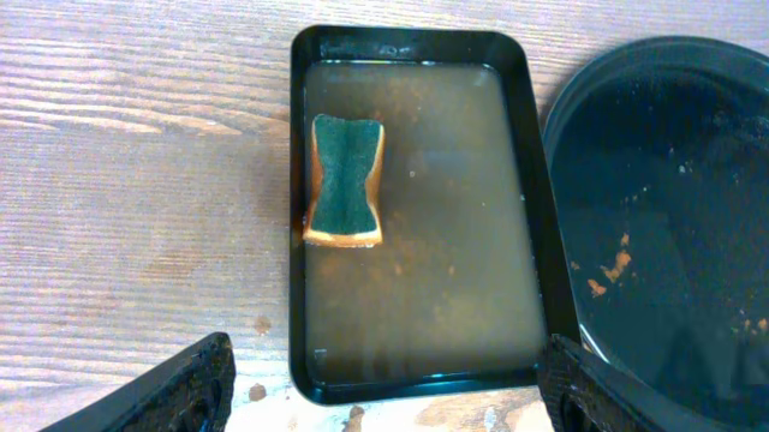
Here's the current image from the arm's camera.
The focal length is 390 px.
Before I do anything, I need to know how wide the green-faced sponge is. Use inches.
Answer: 1.9 inches
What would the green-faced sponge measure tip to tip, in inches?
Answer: 3.6 inches
